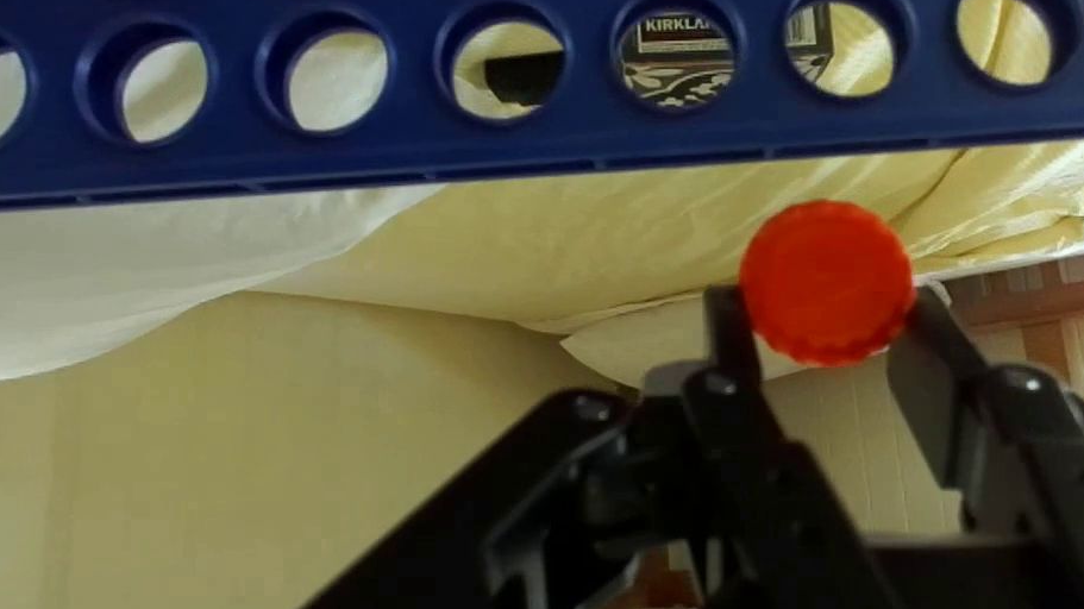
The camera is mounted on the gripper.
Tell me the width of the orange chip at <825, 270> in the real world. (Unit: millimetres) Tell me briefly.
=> Measured across, the orange chip at <825, 270> comes to 30 millimetres.
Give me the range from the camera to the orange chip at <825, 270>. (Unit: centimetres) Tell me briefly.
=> The depth of the orange chip at <825, 270> is 15 centimetres.
